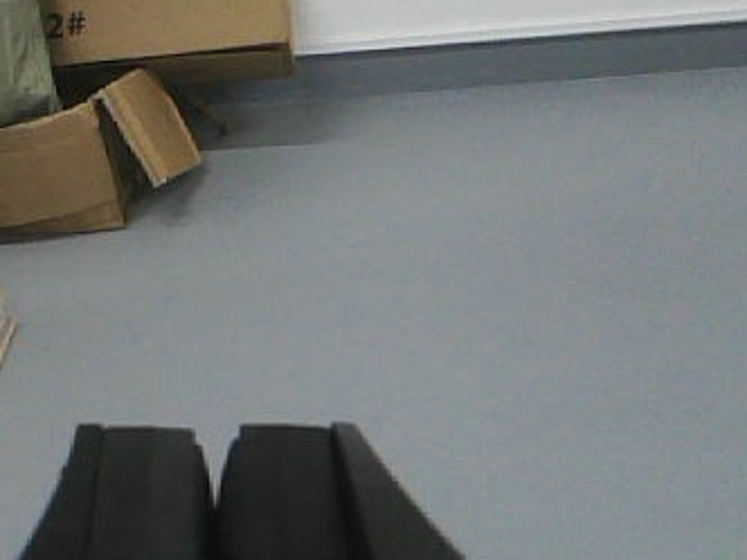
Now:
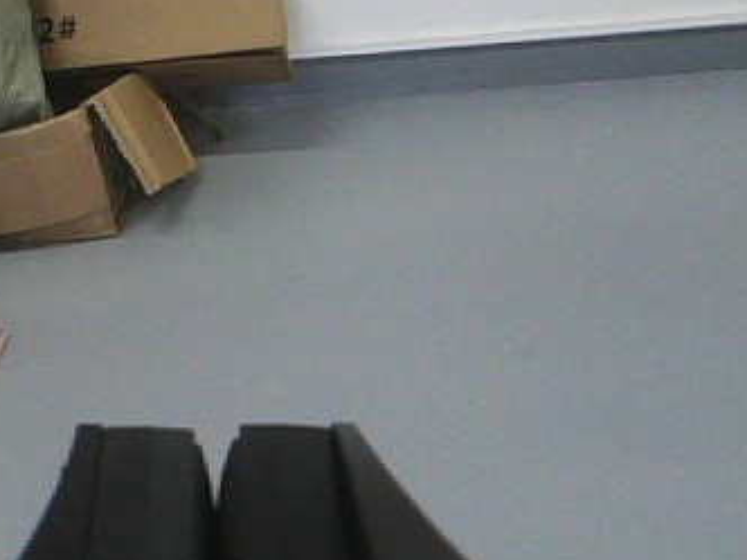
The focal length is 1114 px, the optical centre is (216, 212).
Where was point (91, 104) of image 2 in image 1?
[98, 98]
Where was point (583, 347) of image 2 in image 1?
[581, 337]
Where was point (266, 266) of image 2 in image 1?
[271, 258]
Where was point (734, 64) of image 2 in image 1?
[734, 61]
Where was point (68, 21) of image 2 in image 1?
[77, 17]
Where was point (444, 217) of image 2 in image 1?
[446, 210]
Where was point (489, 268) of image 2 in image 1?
[489, 260]
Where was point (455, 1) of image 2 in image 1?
out of view
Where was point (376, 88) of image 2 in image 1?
[380, 85]
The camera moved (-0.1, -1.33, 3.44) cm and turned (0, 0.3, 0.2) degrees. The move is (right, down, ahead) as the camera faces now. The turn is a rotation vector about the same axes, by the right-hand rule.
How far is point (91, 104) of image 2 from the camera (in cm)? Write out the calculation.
Same point in image 1: (98, 98)
Lens distortion: small
Without the rotation = (98, 98) rotated by (0, -0.3, -0.2) degrees = (92, 98)
Disparity in y = 98 - 104 = -6 px, too small to triangulate
Estimated depth: about 196.3 cm
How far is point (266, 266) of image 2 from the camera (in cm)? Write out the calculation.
Same point in image 1: (271, 258)
Lens distortion: small
Without the rotation = (271, 258) rotated by (0, -0.3, -0.2) degrees = (265, 258)
Disparity in y = 258 - 266 = -8 px, too small to triangulate
Estimated depth: about 189.5 cm
